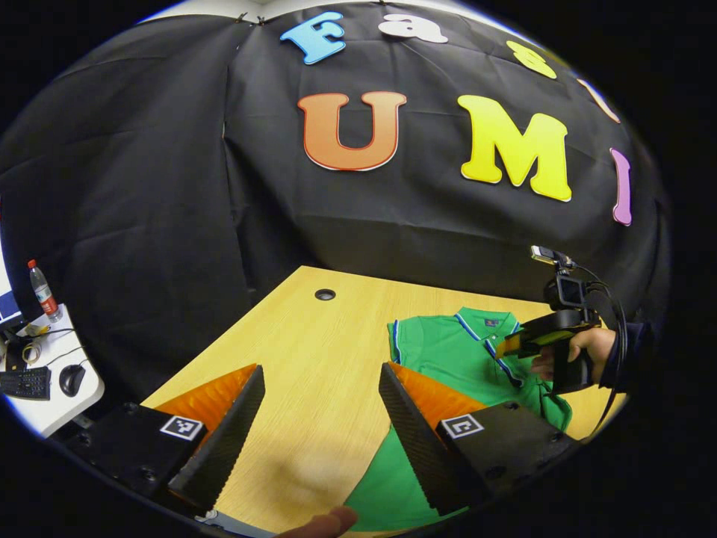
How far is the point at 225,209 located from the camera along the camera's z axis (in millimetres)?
624

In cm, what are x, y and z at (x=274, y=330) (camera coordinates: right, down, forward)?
(-16.4, 14.0, 43.8)

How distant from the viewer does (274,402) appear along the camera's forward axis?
0.922 feet

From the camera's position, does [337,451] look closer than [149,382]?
Yes

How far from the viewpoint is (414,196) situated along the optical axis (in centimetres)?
58.4

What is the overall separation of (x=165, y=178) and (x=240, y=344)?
0.545m

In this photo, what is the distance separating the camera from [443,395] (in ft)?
0.338

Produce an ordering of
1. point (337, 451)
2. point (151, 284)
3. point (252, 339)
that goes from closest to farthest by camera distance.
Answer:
point (337, 451) → point (252, 339) → point (151, 284)

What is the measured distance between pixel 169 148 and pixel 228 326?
702 millimetres

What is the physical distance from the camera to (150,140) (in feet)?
1.195

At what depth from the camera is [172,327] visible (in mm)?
571

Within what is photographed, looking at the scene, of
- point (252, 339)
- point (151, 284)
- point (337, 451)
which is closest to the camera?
point (337, 451)

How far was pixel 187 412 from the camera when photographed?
0.226ft

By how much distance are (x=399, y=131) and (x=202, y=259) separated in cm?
70.0

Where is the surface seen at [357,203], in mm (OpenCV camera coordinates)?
(0, -199, 621)

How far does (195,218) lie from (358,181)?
47.9 cm

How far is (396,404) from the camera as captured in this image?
110mm

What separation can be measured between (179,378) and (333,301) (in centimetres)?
38.8

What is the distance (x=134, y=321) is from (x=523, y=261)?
115.5 cm

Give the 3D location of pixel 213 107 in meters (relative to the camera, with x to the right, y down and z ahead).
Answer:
(-0.418, -0.579, 0.473)

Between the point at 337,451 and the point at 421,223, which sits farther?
the point at 421,223

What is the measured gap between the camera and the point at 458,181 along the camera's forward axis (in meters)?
0.538
